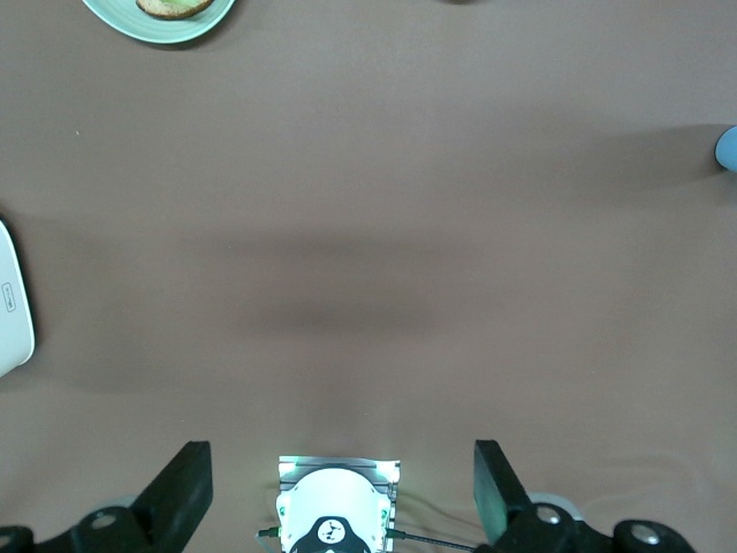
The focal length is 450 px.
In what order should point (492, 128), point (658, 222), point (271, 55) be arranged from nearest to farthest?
point (271, 55) → point (492, 128) → point (658, 222)

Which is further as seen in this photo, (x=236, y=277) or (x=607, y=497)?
(x=607, y=497)

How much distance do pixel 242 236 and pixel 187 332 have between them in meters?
0.167

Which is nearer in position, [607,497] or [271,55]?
[271,55]

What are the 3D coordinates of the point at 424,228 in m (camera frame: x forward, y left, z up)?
(0.596, -0.070, 0.070)

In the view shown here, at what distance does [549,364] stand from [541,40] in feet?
1.448

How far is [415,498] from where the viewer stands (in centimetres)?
74.9

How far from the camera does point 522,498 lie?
0.376 ft

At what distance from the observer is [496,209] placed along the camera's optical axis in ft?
1.936

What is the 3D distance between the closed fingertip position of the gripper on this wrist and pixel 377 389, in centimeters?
52.2

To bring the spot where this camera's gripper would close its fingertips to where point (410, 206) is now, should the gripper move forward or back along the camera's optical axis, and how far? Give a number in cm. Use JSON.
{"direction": "forward", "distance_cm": 42.2}

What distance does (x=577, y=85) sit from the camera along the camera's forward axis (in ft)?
1.781

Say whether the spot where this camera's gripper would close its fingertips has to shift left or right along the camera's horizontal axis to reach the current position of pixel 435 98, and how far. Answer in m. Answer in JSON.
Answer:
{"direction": "right", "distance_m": 0.088}

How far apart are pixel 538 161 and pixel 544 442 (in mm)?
446

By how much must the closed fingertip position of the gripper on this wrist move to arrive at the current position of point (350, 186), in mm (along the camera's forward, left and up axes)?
(410, 17, 185)

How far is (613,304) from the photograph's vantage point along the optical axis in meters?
0.642

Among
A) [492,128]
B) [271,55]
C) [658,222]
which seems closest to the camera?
[271,55]

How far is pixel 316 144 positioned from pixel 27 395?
57.2 cm

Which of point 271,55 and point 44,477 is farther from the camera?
point 44,477

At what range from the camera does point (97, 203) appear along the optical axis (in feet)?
1.875

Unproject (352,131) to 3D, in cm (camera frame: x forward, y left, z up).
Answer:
(55.3, 2.4, 18.5)

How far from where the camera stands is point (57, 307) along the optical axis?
0.617 metres

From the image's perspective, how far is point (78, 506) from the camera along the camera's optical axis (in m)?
0.735

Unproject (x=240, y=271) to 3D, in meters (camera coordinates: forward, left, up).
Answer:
(0.608, 0.180, 0.014)

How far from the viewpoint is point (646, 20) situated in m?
0.522

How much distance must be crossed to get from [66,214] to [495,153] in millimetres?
560

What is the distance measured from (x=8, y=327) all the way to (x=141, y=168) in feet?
0.890
